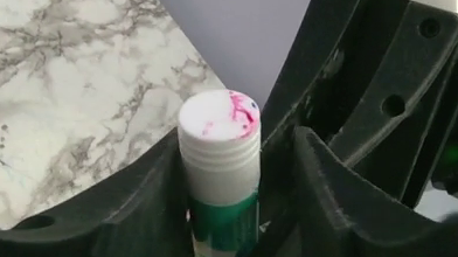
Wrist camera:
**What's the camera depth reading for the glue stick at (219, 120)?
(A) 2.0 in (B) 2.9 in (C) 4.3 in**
(C)

